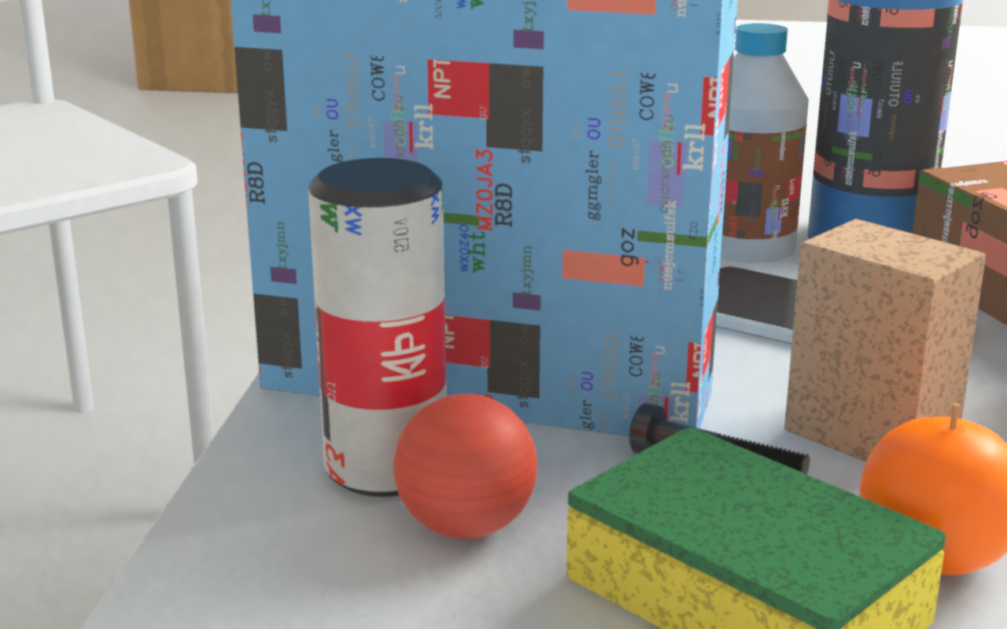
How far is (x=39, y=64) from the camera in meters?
1.831

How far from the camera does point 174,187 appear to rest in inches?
62.09

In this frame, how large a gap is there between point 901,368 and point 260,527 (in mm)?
273

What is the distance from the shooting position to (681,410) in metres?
0.621

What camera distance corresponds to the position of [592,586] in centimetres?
51.7

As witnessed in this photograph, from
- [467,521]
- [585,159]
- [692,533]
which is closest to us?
[692,533]

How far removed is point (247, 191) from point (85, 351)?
4.772ft

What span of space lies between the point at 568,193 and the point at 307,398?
16.9cm

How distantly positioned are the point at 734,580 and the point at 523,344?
19.4 centimetres

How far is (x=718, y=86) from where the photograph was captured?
56.6cm

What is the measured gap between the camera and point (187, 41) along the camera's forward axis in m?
3.720

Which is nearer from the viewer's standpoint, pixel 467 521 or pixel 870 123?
pixel 467 521

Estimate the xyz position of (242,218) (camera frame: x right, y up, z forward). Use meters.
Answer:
(-0.528, 0.195, 2.824)

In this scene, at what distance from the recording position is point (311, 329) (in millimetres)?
657

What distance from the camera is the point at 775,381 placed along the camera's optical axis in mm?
686

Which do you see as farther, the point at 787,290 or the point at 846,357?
the point at 787,290

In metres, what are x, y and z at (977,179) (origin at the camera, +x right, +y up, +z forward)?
(0.267, 0.076, 0.787)
